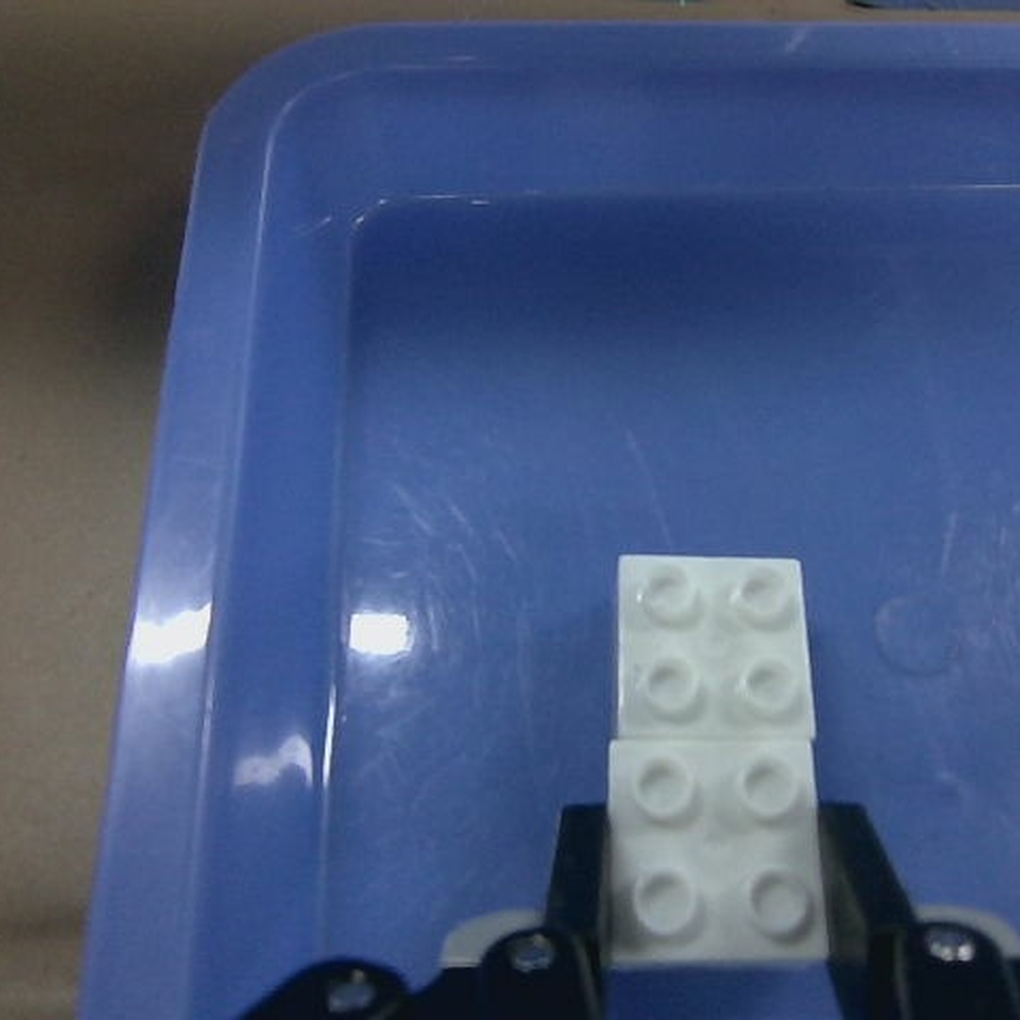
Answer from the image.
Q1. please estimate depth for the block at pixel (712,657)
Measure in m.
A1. Estimated at 0.165 meters.

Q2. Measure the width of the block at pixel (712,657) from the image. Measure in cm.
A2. It measures about 3.1 centimeters.

